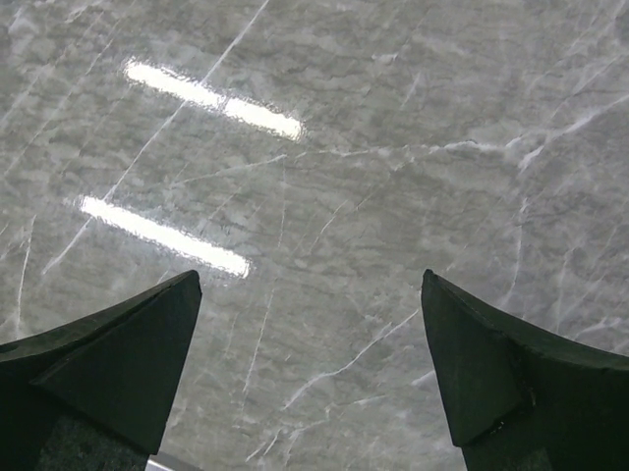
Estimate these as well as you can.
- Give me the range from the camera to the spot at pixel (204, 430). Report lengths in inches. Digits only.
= 12.4
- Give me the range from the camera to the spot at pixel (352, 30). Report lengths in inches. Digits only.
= 10.8
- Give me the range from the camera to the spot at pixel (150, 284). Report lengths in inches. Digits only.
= 12.1
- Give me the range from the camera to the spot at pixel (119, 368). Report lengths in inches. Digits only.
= 3.6
